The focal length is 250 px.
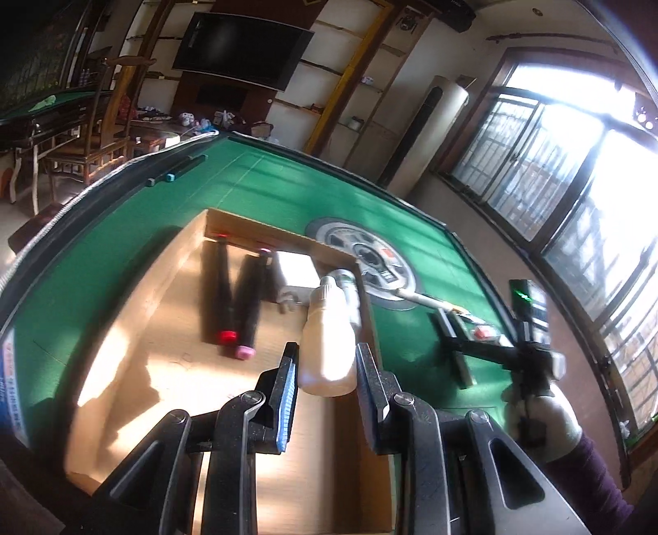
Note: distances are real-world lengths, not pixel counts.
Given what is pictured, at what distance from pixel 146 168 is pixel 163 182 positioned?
0.051m

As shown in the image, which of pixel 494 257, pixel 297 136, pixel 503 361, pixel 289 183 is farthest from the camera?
pixel 297 136

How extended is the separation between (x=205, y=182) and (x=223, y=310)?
0.962 feet

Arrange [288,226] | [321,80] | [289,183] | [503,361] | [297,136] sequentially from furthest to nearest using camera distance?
[297,136], [321,80], [289,183], [288,226], [503,361]

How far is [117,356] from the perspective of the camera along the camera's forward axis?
5.07 inches

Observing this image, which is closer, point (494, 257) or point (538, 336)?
point (538, 336)

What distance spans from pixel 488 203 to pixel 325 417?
6.357 feet

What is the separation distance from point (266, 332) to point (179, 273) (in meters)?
0.109

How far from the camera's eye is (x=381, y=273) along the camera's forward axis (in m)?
0.409

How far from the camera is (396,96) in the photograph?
175.2cm

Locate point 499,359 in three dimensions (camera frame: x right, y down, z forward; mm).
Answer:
(186, 80, 215)

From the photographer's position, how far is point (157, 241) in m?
0.246

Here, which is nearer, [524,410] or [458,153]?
[524,410]

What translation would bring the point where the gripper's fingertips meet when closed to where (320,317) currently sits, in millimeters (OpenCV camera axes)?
(-2, -19, -8)

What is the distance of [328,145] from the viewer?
7.095ft

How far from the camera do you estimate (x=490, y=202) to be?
152.7 cm

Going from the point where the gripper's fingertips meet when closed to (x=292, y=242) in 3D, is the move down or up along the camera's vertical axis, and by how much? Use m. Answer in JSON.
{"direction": "up", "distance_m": 0.086}

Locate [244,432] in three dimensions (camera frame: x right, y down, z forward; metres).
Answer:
(-0.022, 0.041, 0.059)

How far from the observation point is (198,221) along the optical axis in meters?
0.250

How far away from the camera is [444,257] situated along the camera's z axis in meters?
0.629

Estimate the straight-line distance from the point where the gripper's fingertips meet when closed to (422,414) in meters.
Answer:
0.072

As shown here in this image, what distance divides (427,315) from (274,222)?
285 millimetres

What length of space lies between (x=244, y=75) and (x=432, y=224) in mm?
2166

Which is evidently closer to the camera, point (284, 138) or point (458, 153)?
point (458, 153)

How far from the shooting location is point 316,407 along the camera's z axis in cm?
19.2

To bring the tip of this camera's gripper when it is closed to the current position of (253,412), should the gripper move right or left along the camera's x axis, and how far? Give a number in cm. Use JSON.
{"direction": "left", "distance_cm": 2.2}

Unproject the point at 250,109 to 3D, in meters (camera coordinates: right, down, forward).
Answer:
(-0.715, -1.680, 1.925)
